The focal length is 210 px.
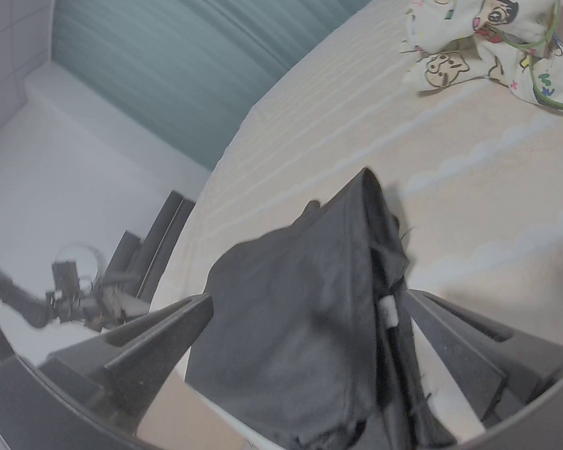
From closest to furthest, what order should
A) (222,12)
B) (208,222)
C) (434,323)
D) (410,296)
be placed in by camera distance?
1. (434,323)
2. (410,296)
3. (208,222)
4. (222,12)

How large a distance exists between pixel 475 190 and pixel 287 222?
8.24 inches

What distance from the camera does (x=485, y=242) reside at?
0.090 metres

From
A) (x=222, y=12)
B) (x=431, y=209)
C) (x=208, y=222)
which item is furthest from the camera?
(x=222, y=12)

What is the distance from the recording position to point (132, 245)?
185.2cm

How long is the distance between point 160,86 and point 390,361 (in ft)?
7.629

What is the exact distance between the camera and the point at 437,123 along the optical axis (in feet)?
0.478

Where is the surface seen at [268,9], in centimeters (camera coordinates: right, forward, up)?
(-12.5, 91.5, 136.2)

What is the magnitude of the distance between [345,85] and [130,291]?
88.31 inches

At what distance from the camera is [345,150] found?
245 mm

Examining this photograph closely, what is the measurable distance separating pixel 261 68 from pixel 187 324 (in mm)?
1719

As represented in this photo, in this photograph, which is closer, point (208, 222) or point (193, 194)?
point (208, 222)

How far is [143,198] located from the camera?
2.040 metres

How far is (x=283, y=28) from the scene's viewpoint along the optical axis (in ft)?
3.325

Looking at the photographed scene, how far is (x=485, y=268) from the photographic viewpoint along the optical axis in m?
0.086

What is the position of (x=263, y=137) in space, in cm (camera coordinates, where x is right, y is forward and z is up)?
(-5.9, 59.9, 26.3)

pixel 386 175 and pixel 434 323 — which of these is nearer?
pixel 434 323

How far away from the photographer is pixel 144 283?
70.78 inches

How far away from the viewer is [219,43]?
1.172m

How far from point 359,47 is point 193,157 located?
2.362 metres

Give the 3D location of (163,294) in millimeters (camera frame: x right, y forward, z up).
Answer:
(-380, 629, -232)

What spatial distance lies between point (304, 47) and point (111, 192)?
2249mm
